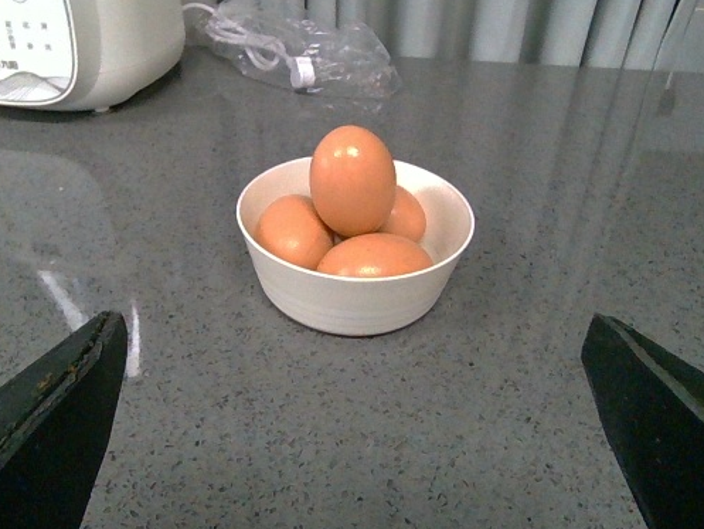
**Question:** Still short of the white bowl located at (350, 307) after the jaws advance 0.3 m straight ahead? Write 1 for yes and 0 for no.
**Answer:** 0

**Question:** Looking at the image, does the white bowl sit to the right of the end effector? Write 1 for yes and 0 for no.
**Answer:** 1

